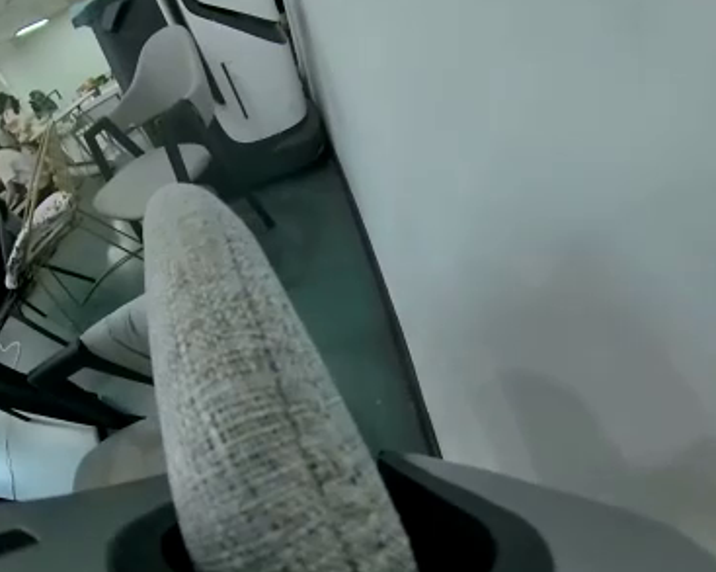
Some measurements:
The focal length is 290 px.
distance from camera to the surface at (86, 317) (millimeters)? 1075
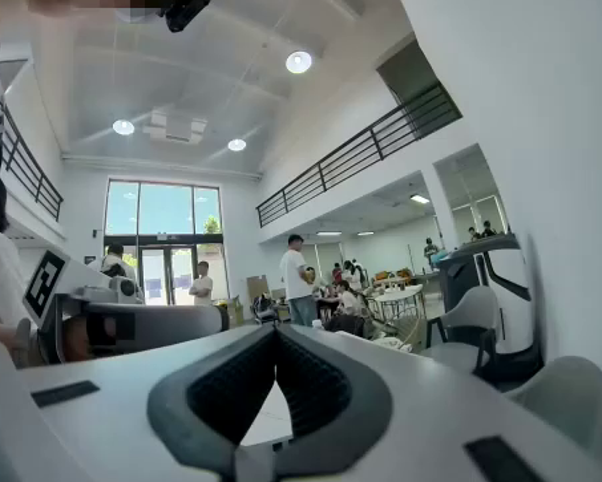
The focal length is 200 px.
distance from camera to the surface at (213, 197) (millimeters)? 5915
